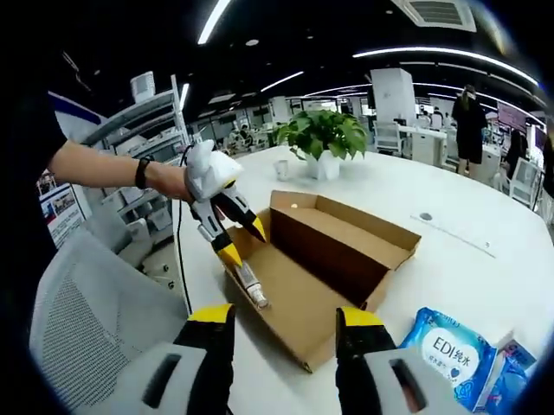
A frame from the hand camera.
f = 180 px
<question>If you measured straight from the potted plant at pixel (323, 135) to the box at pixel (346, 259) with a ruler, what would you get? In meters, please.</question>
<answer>About 0.511 m</answer>
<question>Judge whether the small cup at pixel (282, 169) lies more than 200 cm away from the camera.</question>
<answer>No</answer>
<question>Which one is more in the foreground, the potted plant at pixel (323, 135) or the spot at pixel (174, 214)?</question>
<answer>The potted plant at pixel (323, 135)</answer>
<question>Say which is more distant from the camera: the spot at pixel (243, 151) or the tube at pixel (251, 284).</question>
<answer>The spot at pixel (243, 151)</answer>
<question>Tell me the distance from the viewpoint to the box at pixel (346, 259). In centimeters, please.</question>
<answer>About 26.9 cm</answer>
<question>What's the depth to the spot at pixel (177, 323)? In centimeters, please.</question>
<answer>About 27.5 cm</answer>
